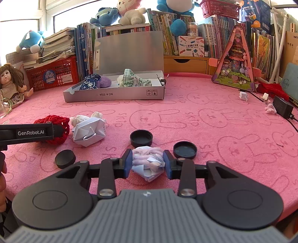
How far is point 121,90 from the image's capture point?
1.122 ft

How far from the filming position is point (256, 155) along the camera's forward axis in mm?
156

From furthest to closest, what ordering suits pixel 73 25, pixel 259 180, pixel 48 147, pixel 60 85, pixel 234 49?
pixel 73 25, pixel 60 85, pixel 234 49, pixel 48 147, pixel 259 180

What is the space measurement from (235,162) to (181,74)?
1.600ft

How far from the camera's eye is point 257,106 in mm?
298

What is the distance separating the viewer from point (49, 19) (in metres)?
0.608

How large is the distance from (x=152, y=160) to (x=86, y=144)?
120mm

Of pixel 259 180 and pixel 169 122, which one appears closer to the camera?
pixel 259 180

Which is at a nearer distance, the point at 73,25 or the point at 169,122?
the point at 169,122

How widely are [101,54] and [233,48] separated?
21.63 inches

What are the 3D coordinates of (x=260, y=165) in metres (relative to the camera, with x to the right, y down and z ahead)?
(0.159, 0.065, 0.138)

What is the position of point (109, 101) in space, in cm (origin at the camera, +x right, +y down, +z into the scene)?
(-9.8, -4.4, 34.9)

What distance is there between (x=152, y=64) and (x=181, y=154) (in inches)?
18.24

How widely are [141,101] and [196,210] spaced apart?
1.019 feet

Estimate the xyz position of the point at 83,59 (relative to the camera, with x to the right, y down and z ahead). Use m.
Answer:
(-0.302, -0.281, 0.570)

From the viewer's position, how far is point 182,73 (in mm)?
570

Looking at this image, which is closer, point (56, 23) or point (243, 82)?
point (243, 82)

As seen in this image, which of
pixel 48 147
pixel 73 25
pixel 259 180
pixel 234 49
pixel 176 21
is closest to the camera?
pixel 259 180

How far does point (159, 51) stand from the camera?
531mm

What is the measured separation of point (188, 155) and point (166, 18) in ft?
2.071

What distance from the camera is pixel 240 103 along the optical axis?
0.314m

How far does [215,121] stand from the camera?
0.247m

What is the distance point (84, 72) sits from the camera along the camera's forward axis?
0.599 metres
